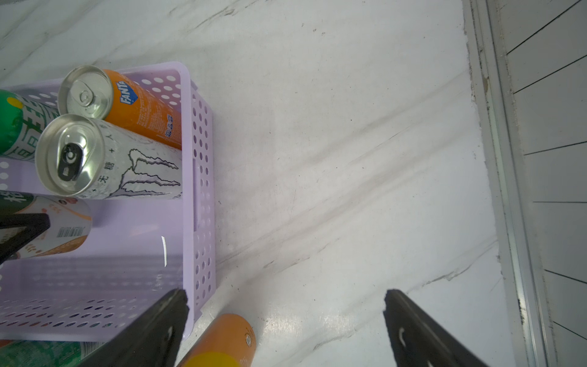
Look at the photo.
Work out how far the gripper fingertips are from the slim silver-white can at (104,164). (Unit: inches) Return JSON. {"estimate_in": 5.9}
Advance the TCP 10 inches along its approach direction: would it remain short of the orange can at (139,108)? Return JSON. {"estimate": false}
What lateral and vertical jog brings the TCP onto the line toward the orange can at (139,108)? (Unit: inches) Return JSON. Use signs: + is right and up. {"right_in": -5.7, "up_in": 2.3}
